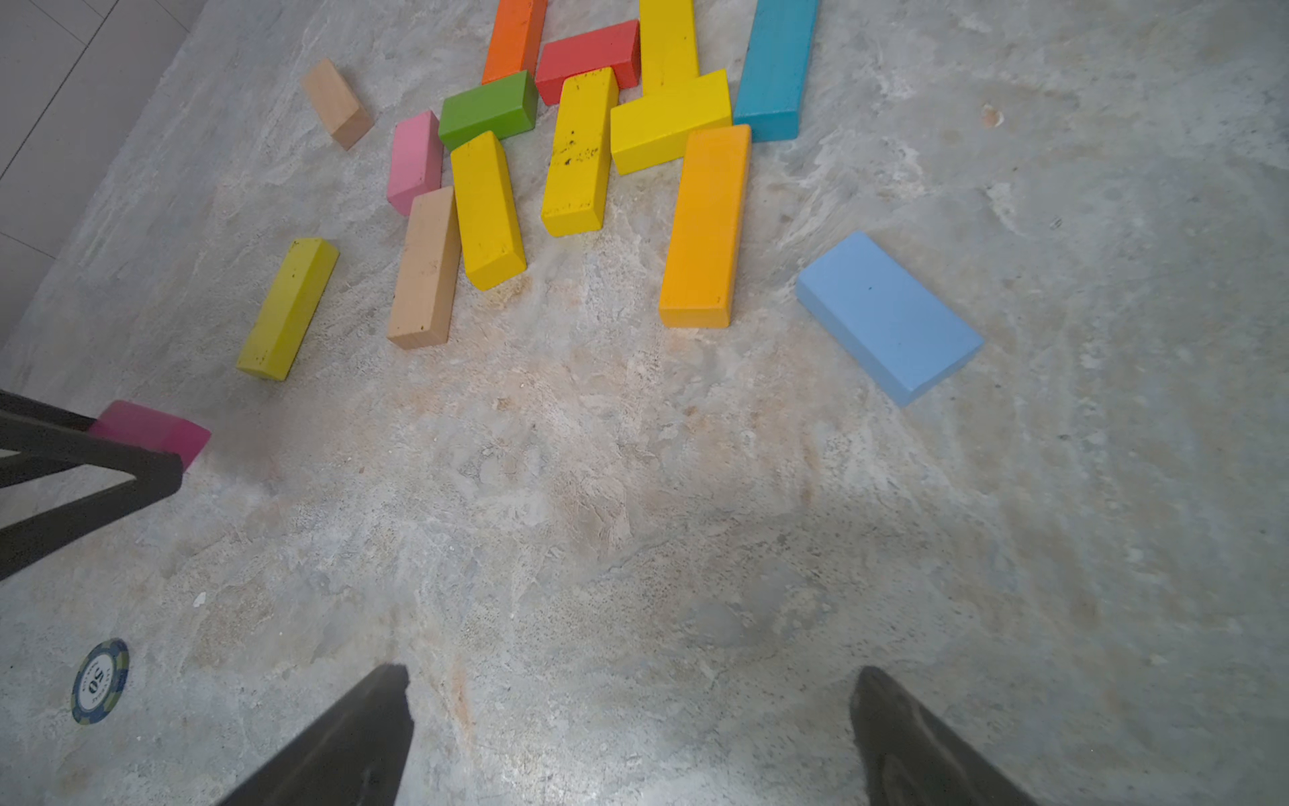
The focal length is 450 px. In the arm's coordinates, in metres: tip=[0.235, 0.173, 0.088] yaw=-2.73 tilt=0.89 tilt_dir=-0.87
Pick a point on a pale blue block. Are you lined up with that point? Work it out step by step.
Pale blue block: pixel (891, 317)
Going straight down, the gripper lands at: (698, 657)
Gap right in the picture: about 0.080 m
Gap up in the picture: about 0.107 m
Picture right, in the arm's axes = (cos(yaw), sin(yaw)) = (cos(-2.73), sin(-2.73)) = (-0.916, -0.400)
Picture up, in the arm's axes = (-sin(yaw), cos(yaw)) = (0.400, -0.916)
Move = gap right * picture right + gap up * picture up = 0.080 * (-0.916, -0.400) + 0.107 * (0.400, -0.916) = (-0.030, -0.130) m
Target = tip + move = (0.235, 0.173) + (-0.030, -0.130) = (0.205, 0.043) m
Distance to move = sqrt((-0.030)^2 + (-0.130)^2) = 0.133 m
Lined up (within 0.02 m)? 0.133 >= 0.02, so no
